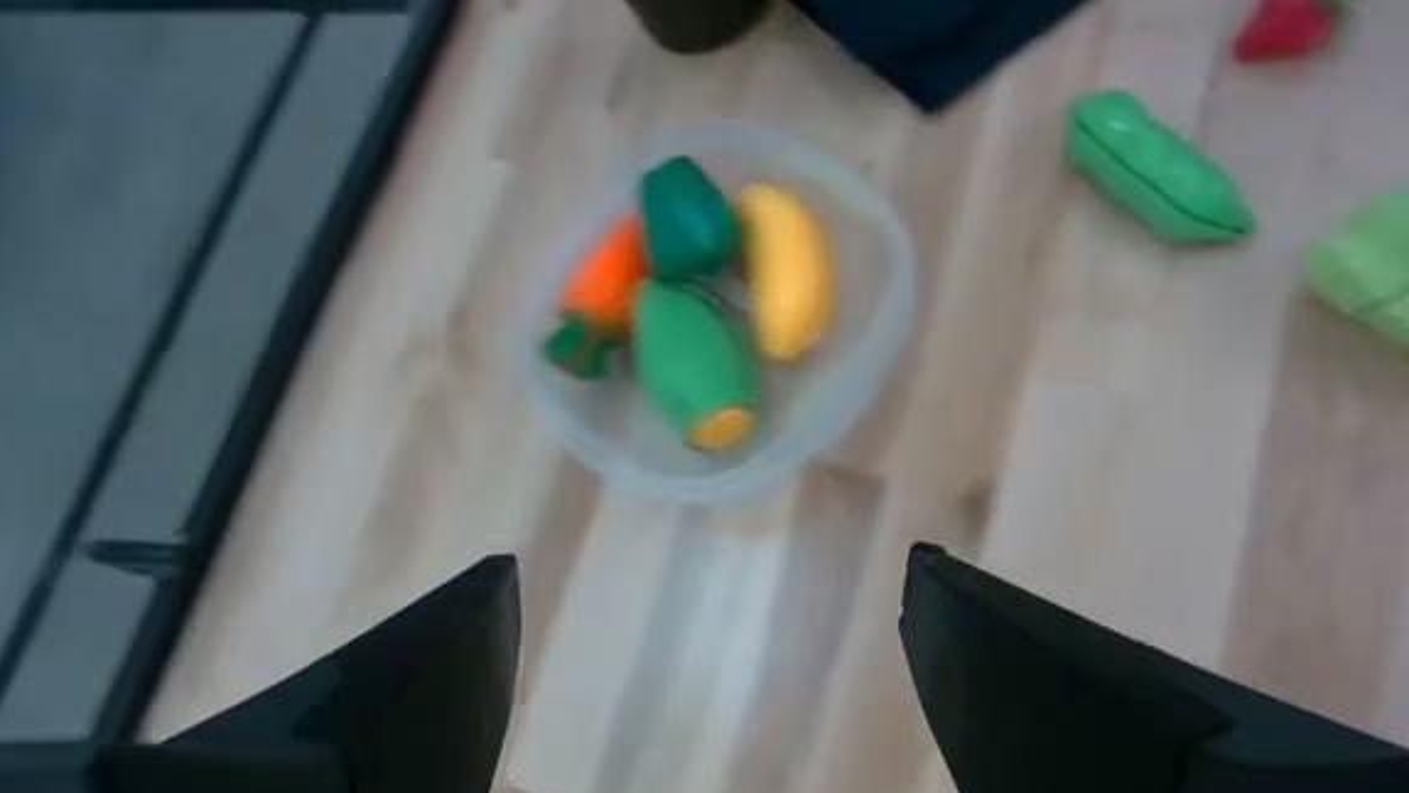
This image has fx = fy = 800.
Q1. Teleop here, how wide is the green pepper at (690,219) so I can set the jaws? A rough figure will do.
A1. Around 4 centimetres, I'd say.

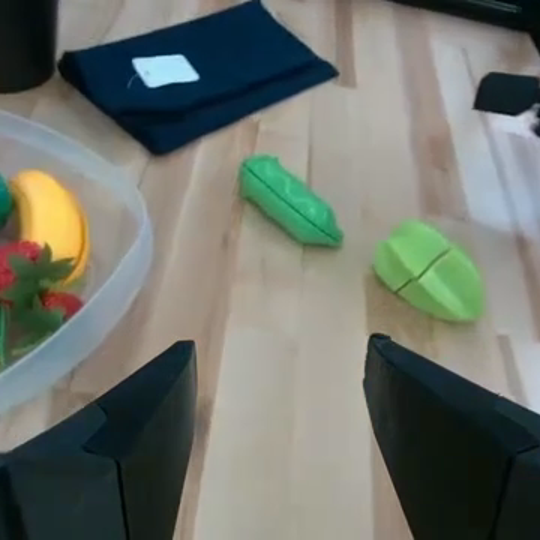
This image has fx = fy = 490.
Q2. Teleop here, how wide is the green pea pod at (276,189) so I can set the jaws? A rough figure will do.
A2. Around 3 centimetres, I'd say.

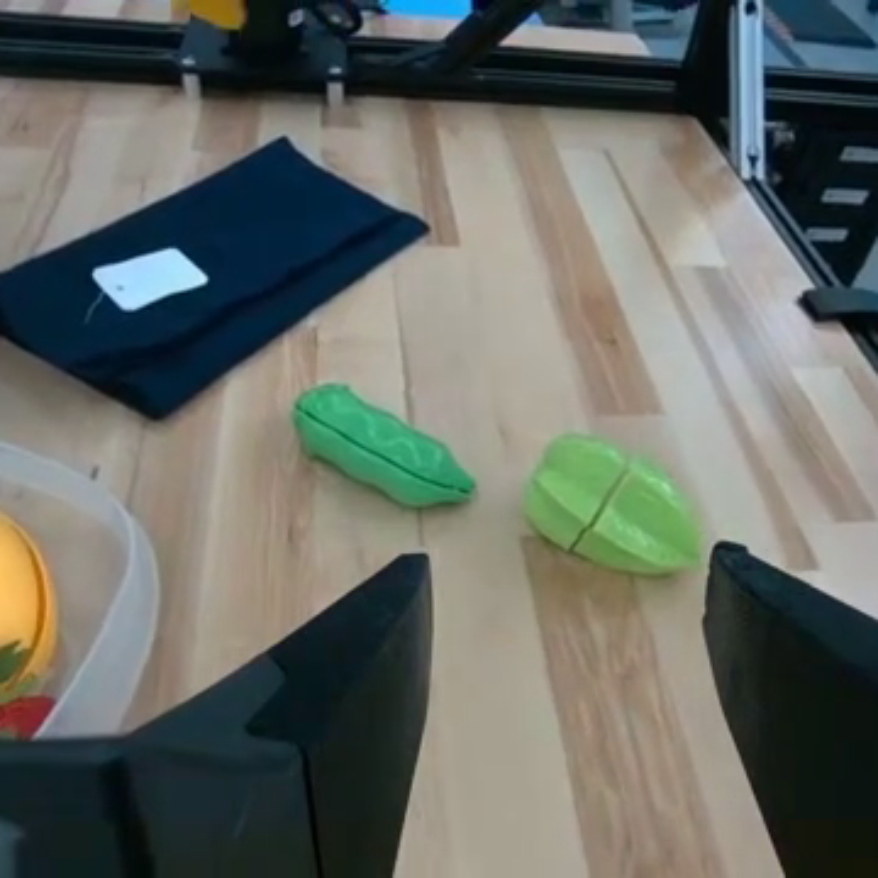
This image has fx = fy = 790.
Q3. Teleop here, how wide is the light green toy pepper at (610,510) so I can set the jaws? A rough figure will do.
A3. Around 5 centimetres, I'd say.

